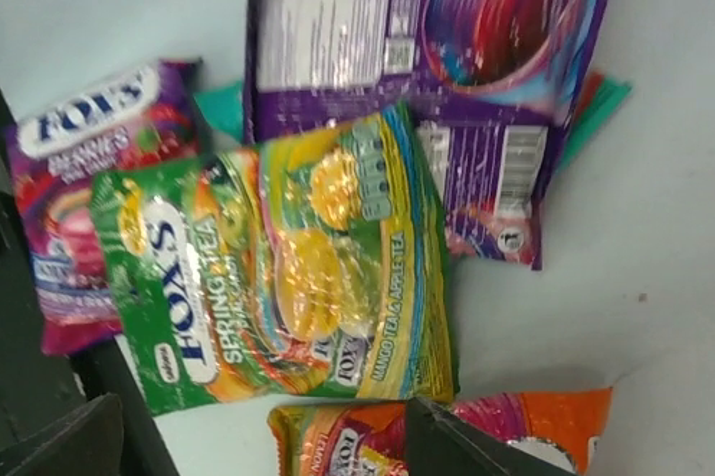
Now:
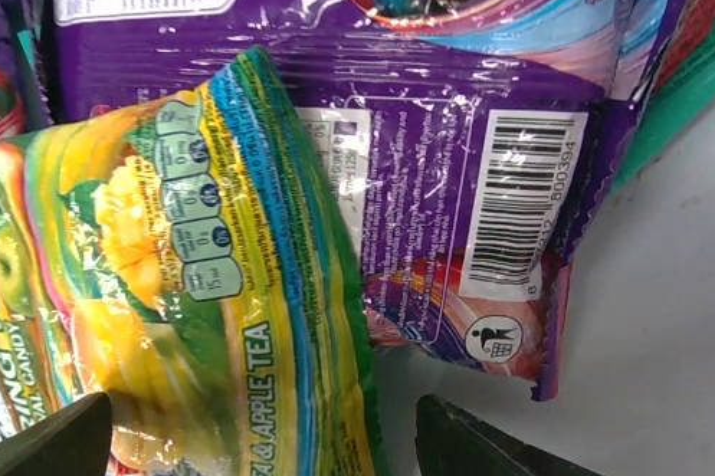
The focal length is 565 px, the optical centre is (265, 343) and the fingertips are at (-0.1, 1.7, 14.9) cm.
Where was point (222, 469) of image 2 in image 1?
[365, 327]
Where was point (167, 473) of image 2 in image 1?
[325, 340]
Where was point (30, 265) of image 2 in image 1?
[252, 216]
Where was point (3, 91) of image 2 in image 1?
[187, 128]
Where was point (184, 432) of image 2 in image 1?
[344, 305]
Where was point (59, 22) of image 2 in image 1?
[260, 90]
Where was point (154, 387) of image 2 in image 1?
[329, 279]
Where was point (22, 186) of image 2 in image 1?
[256, 171]
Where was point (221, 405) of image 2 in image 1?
[373, 282]
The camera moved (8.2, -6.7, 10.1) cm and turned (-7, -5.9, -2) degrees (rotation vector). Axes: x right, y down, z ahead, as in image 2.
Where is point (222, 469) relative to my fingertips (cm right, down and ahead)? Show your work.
Match in image 1: (365, 327)
Lens distortion: small
With the camera's turn undone = (365, 327) rotated by (7, 5.9, 2) degrees = (430, 261)
Shift in x = 430 - 222 = 208 px
Pixels from centre = 430 - 265 = 165 px
Depth = (focal length * move right - pixels from centre * move ahead) / shift = (565 * 8.2 - 165 * 10.1) / 208 = (4633 - 1666.5) / 208 = 2966.5 / 208 = 14.3 cm
Right of the camera = (x - centre x) * depth / focal length = (222 - 265) * 14.3 / 565 = -1.1 cm
Down from the camera = (y - centre y) * depth / focal length = (469 - 343) * 14.3 / 565 = 3.2 cm
Offset = (right, down, depth) - fingertips = (-1.1, 3.2, 14.3) - (-0.1, 1.7, 14.9) = (-1.0, 1.5, -0.6) cm
Between the fingers? yes
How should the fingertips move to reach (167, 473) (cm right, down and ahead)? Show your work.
Match in image 1: (325, 340)
Lens distortion: small
With the camera's turn undone = (325, 340) rotated by (7, 5.9, 2) degrees = (387, 273)
Shift in x = 387 - 167 = 220 px
Pixels from centre = 387 - 265 = 122 px
Depth = (focal length * move right - pixels from centre * move ahead) / shift = (565 * 8.2 - 122 * 10.1) / 220 = (4633 - 1232.2) / 220 = 3400.8 / 220 = 15.5 cm
Right of the camera = (x - centre x) * depth / focal length = (167 - 265) * 15.5 / 565 = -2.7 cm
Down from the camera = (y - centre y) * depth / focal length = (473 - 343) * 15.5 / 565 = 3.6 cm
Offset = (right, down, depth) - fingertips = (-2.7, 3.6, 15.5) - (-0.1, 1.7, 14.9) = (-2.6, 1.9, 0.6) cm
Between the fingers? maybe
